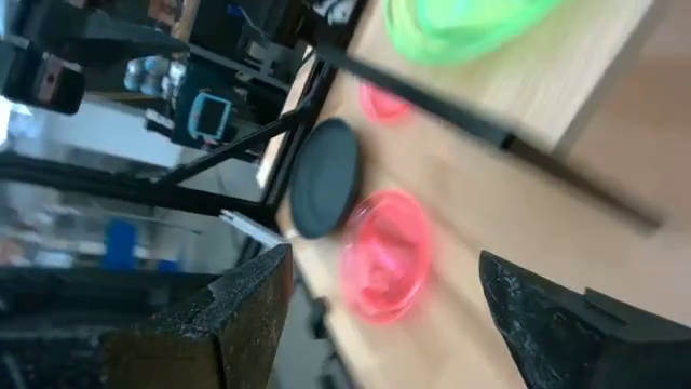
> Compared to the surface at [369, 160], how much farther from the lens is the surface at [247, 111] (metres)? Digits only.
2.273
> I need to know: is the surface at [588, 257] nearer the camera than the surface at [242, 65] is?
yes
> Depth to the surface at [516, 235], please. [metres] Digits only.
0.299
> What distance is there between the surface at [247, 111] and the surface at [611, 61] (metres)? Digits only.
2.850
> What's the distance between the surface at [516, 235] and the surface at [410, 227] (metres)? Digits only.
0.127
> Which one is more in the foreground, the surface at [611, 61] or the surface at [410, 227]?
surface at [611, 61]
